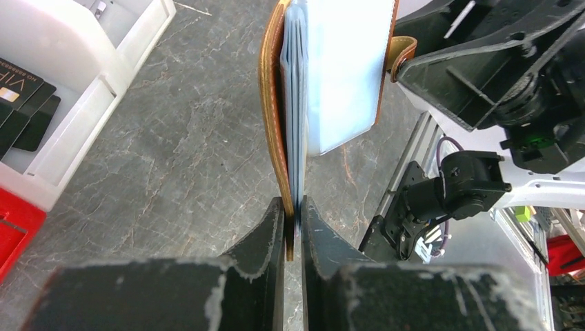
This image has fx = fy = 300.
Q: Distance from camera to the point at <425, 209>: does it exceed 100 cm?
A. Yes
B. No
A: B
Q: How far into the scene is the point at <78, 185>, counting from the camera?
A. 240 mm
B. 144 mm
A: A
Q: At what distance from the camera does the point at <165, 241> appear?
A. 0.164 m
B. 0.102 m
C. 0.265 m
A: C
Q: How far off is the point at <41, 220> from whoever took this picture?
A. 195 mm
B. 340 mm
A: A
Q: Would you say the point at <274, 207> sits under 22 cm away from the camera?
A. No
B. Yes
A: B
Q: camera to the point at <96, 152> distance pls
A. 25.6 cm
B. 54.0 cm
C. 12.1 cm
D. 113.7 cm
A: A
